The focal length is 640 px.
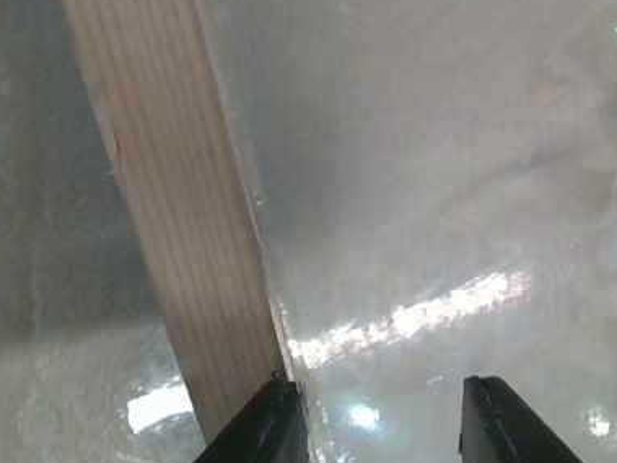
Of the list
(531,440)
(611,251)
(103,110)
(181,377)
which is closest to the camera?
(531,440)

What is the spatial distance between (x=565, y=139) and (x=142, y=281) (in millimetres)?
84

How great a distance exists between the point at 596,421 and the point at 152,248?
12.0 cm

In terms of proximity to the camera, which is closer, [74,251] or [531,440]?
[531,440]

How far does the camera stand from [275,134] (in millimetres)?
105

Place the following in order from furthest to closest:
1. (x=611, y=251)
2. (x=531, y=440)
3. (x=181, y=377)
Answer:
(x=611, y=251) → (x=181, y=377) → (x=531, y=440)

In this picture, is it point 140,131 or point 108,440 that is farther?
point 108,440

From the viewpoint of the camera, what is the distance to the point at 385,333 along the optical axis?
4.94 inches

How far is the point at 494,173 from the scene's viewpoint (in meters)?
0.12

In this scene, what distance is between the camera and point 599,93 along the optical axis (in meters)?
0.12

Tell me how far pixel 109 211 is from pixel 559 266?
91mm

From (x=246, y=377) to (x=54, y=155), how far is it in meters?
0.04

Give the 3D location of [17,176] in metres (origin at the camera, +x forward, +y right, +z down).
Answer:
(0.096, -0.042, -0.008)

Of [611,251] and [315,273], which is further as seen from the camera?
[611,251]

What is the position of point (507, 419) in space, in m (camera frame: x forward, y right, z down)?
(0.076, 0.024, 0.023)

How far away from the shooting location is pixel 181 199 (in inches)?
3.76

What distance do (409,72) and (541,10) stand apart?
29 mm

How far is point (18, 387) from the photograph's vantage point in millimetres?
107

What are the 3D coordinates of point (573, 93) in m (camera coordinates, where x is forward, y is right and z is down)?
(0.119, 0.052, -0.027)

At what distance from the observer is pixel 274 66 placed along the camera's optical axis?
0.330 ft

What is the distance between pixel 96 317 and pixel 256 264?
0.03 metres

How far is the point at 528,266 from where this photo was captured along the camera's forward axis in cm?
13.1

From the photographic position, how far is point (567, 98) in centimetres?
11.9
